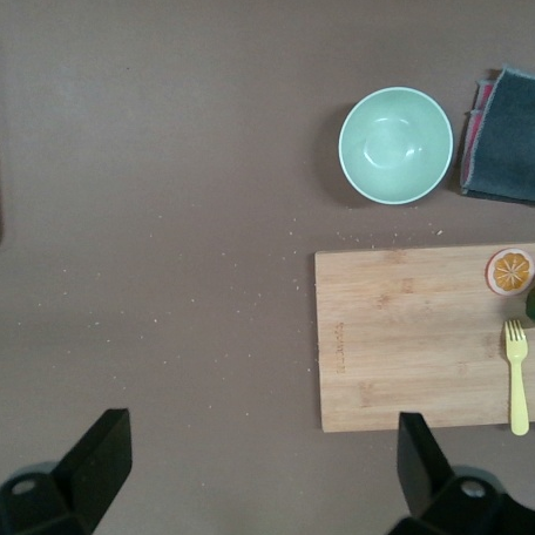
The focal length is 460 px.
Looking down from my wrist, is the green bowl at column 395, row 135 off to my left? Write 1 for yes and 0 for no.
0
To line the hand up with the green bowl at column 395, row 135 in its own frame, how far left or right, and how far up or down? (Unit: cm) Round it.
Right: 12 cm, then up: 16 cm
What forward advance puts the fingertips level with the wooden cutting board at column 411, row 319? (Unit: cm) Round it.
38 cm
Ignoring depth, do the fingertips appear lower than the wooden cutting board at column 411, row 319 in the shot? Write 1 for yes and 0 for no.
1
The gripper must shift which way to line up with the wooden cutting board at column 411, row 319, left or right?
Right
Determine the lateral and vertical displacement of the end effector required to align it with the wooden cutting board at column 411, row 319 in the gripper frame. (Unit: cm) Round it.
Right: 15 cm, then down: 6 cm
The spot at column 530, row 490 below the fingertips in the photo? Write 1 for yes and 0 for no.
1
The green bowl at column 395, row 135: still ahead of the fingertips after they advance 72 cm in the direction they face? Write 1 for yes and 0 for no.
0
